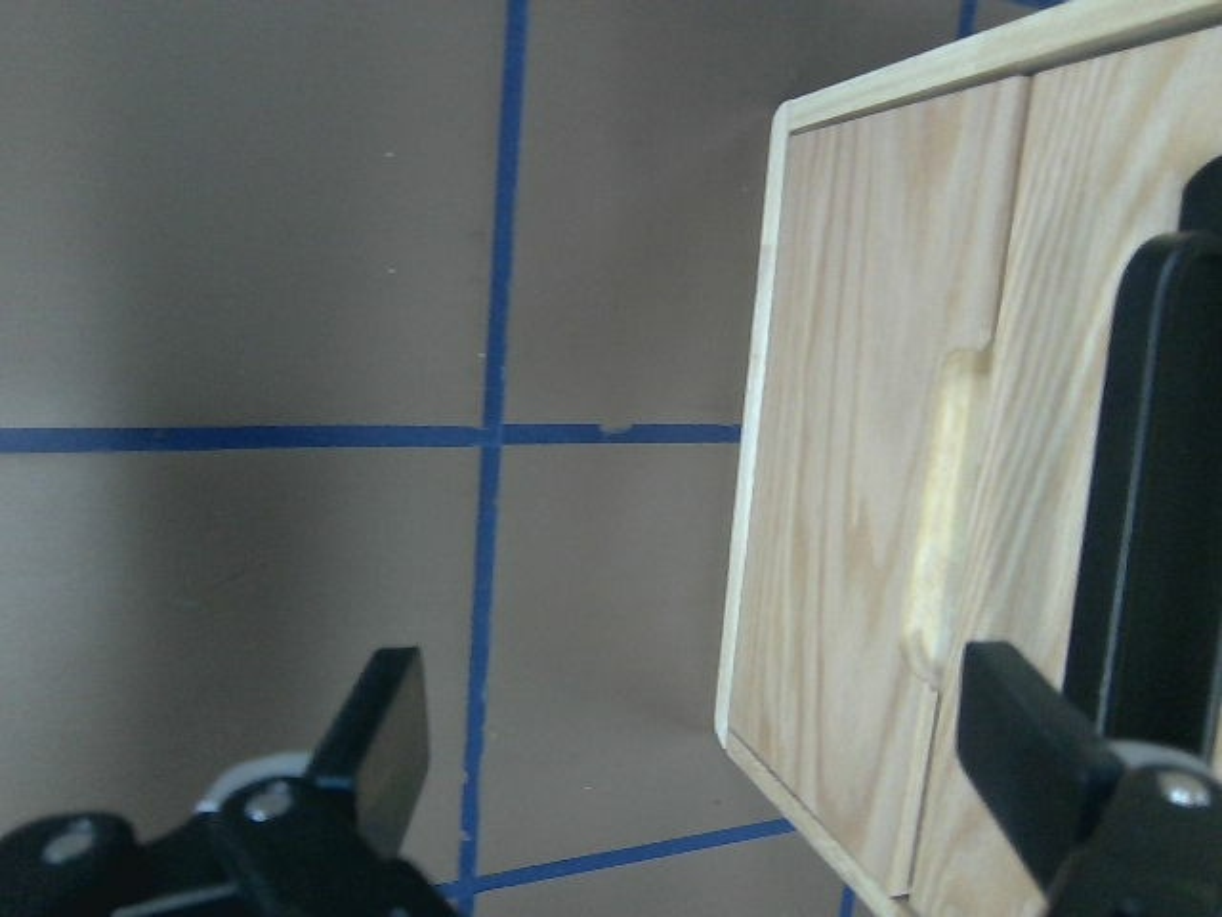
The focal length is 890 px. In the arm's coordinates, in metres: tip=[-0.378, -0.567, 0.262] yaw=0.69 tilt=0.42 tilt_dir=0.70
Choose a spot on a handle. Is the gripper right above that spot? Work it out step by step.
Handle: pixel (1156, 480)
Going straight down, the gripper lands at: (413, 430)
Error right in the picture ≈ 0.130 m
Error up in the picture ≈ 0.018 m (measured in the arm's xy plane; from this camera angle, the point appears below the landing spot)
Picture right, in the arm's axes = (cos(yaw), sin(yaw)) = (cos(0.69), sin(0.69)) = (0.771, 0.637)
Picture up, in the arm's axes = (-sin(yaw), cos(yaw)) = (-0.637, 0.771)
Move = error right × picture right + error up × picture up = 0.130 × (0.771, 0.637) + 0.018 × (-0.637, 0.771) = (0.089, 0.097) m
Goal = tip + move = (-0.378, -0.567) + (0.089, 0.097) = (-0.289, -0.470) m
Length of the move = √(0.089² + 0.097²) = 0.132 m
Lined up (within 0.02 m)? 0.132 ≥ 0.02, so no
